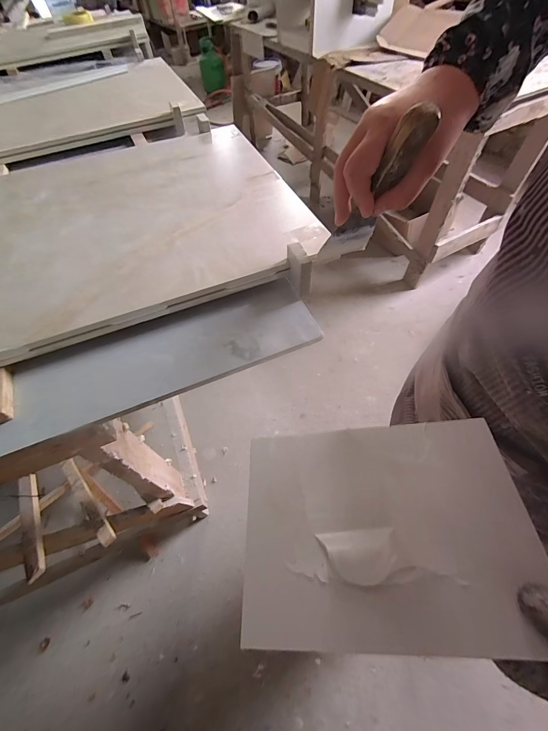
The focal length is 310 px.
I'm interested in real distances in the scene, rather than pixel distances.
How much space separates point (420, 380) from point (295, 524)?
0.32 metres

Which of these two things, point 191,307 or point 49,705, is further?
point 49,705

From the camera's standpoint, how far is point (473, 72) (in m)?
0.26

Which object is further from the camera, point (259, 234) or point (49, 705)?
point (49, 705)

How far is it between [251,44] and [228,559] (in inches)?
90.68

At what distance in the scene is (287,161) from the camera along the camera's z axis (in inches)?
89.09

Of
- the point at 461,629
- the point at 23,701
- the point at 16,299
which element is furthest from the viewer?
the point at 23,701

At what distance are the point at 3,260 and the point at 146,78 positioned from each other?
70.0 cm

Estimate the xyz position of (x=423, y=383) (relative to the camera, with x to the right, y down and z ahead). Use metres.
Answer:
(0.214, 0.025, 0.452)

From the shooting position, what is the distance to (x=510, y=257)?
244mm

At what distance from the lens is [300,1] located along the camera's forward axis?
149.2cm

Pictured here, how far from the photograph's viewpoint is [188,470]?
2.844 feet

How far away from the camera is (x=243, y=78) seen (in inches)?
79.32

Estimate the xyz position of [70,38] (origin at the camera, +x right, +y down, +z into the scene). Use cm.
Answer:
(-61.8, -99.1, 95.0)

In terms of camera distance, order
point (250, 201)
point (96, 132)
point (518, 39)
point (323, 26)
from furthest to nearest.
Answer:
point (323, 26), point (96, 132), point (250, 201), point (518, 39)

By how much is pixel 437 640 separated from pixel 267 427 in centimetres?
104.0

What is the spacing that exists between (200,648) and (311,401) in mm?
833

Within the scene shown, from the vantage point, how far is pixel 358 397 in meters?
1.27

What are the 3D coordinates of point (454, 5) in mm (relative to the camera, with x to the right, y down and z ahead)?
(772, -1542, 1351)

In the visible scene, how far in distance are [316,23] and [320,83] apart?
11.24 inches

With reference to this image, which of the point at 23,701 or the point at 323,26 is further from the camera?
the point at 323,26

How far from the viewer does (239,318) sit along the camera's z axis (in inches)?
15.33

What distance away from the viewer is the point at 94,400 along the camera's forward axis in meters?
0.33
